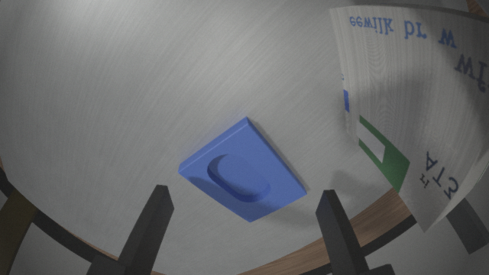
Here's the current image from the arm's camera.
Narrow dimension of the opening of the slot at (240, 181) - 27 mm
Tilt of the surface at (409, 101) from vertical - 0°
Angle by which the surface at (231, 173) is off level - 0°
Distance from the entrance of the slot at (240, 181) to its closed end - 7 mm
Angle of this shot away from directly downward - 33°
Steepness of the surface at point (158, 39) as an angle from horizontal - 0°
